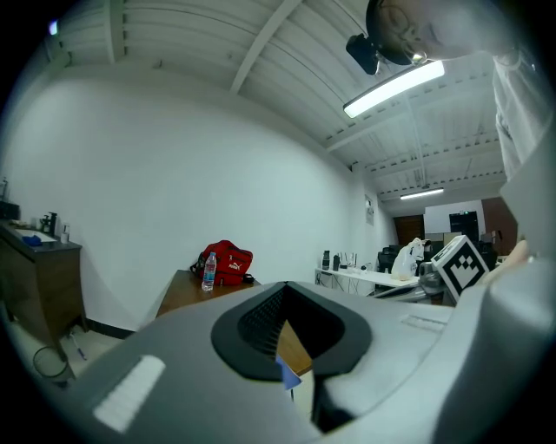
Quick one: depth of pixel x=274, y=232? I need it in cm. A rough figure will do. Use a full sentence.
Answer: From where the picture was taken, pixel x=274, y=232 is about 135 centimetres away.
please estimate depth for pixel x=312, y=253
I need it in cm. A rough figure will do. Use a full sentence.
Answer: Along the camera's viewing axis, pixel x=312, y=253 is 164 centimetres out.
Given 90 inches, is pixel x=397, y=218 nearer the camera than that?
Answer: Nope.
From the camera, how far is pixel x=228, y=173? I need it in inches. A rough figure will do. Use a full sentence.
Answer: Pixel x=228, y=173 appears at a camera distance of 44 inches.
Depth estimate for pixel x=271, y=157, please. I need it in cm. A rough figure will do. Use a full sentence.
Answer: Pixel x=271, y=157 is at a depth of 140 centimetres.
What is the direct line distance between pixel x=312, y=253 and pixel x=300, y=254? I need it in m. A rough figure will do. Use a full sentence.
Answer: From pixel x=312, y=253 to pixel x=300, y=254 it is 0.22 metres.
